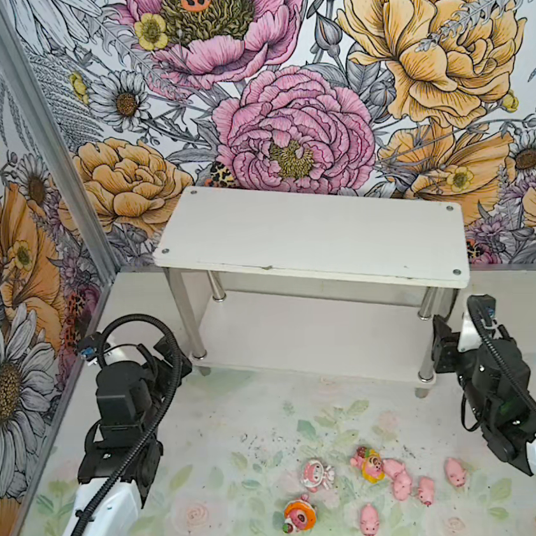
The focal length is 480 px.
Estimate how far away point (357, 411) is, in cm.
98.6
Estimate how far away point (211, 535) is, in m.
0.826
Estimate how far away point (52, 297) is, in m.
1.003
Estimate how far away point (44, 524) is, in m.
0.830
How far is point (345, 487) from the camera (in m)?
0.882
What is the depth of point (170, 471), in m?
0.898
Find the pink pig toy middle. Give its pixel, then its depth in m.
(427, 486), 0.877 m
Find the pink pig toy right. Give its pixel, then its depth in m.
(454, 471), 0.883 m
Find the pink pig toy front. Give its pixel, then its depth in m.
(369, 520), 0.823 m
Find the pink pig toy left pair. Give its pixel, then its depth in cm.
(401, 484), 85.3 cm
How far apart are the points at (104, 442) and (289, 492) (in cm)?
36.7
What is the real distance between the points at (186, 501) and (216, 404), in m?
0.198
